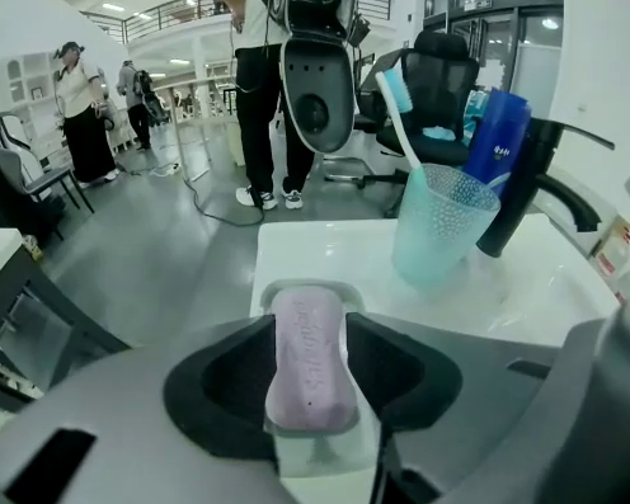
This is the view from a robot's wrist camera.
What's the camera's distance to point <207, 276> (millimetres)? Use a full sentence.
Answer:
The range from the camera to point <207, 276> is 771 millimetres.
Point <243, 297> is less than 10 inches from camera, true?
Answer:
No.
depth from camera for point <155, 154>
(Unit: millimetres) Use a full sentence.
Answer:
Point <155, 154> appears at a camera distance of 1839 millimetres.
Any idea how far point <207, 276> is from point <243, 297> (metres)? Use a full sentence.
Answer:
Point <243, 297> lies at a distance from point <207, 276> of about 0.202 metres.
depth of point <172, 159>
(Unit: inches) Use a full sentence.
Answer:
From the lens, point <172, 159> is about 66.1 inches away.
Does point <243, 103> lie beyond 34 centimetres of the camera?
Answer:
Yes.
